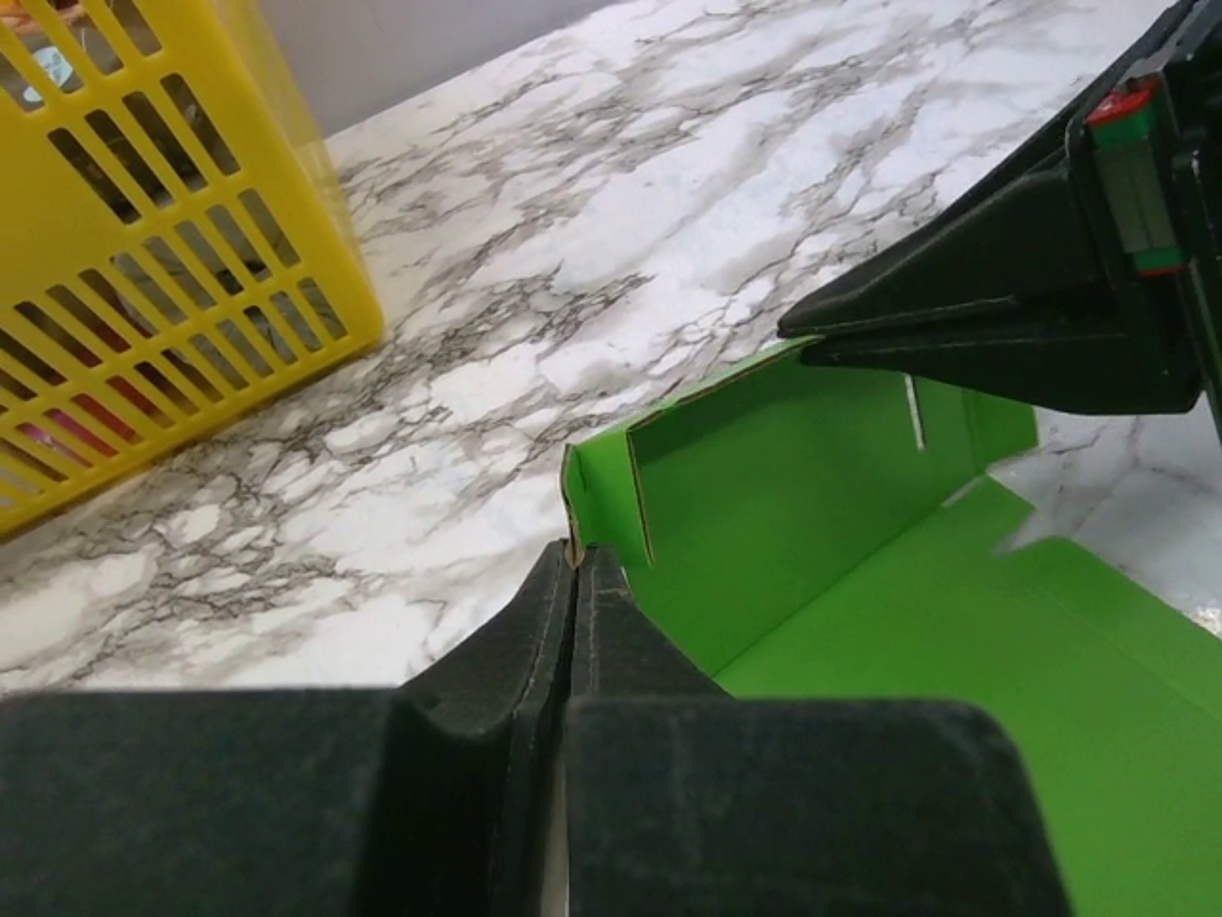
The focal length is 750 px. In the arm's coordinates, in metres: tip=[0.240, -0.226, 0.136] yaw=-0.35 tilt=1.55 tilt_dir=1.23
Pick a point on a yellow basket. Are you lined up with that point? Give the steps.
Yellow basket: pixel (184, 277)
Where the gripper would land, going straight down: (694, 750)
Error right in the image ≈ -0.202 m
Error up in the image ≈ 0.195 m
Image right, in the arm's axes = (cos(yaw), sin(yaw)) = (cos(-0.35), sin(-0.35)) = (0.939, -0.343)
Image up, in the arm's axes = (-sin(yaw), cos(yaw)) = (0.343, 0.939)
Move = error right × image right + error up × image up = -0.202 × (0.939, -0.343) + 0.195 × (0.343, 0.939) = (-0.123, 0.252) m
New position = tip + move = (0.240, -0.226) + (-0.123, 0.252) = (0.117, 0.026) m
Length of the move = √((-0.123)² + 0.252²) = 0.280 m
Lined up (within 0.02 m)? 0.280 ≥ 0.02, so no
